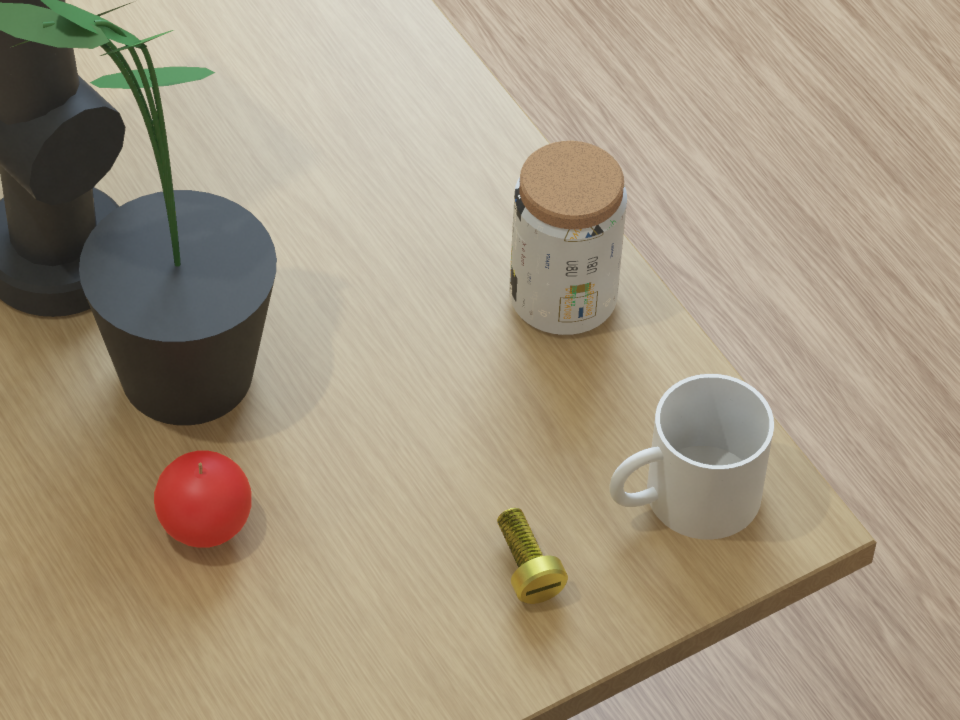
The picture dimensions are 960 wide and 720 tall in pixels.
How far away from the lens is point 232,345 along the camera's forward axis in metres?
2.133

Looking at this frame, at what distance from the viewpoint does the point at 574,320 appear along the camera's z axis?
2.252 meters

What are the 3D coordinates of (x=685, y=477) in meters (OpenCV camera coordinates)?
(0.142, 0.081, 2.112)

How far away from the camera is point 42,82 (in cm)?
210.0

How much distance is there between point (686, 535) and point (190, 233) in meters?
0.411

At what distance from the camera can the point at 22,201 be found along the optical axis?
2.202 metres

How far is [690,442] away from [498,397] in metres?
0.145

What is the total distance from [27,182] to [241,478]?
256 millimetres

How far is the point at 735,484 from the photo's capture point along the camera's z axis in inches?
83.23

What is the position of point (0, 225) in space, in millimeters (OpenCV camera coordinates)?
(-357, -100, 2277)

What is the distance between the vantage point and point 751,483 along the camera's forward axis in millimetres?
2126

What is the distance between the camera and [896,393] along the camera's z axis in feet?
10.555

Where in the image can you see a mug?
[704, 457]

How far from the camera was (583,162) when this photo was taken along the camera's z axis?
86.47 inches

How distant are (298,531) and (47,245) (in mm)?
289

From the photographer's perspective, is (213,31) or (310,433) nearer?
(310,433)

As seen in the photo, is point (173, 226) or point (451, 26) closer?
point (173, 226)
